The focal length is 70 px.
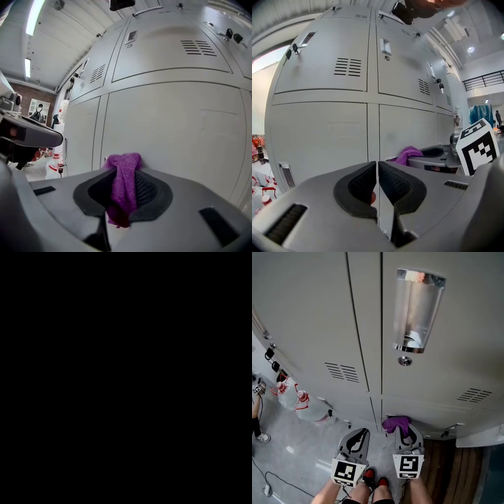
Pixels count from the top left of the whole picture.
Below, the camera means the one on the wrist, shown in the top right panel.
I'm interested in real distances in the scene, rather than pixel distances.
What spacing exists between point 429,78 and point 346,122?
0.409 meters

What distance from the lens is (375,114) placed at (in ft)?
0.588

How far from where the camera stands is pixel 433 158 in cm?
12.8

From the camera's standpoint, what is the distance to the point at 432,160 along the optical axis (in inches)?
4.97

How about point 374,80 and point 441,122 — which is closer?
point 374,80

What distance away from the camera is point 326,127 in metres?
0.139

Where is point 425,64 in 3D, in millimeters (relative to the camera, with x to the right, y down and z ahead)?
(254, -320, 284)

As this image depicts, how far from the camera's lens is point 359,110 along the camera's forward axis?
16.5 centimetres

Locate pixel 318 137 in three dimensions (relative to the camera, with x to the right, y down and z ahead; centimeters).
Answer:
(-12.6, 2.6, 13.2)

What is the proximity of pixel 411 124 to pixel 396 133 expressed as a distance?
6.3 cm

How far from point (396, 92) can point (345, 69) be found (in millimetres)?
155

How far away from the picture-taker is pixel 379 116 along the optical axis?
18.4 centimetres

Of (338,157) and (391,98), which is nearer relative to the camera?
(338,157)

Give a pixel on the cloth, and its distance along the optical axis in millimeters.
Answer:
[407,155], 172 millimeters

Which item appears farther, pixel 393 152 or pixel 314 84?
pixel 393 152

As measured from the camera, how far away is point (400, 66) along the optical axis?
215mm

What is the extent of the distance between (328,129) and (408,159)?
0.646ft

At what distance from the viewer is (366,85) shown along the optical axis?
0.171 meters
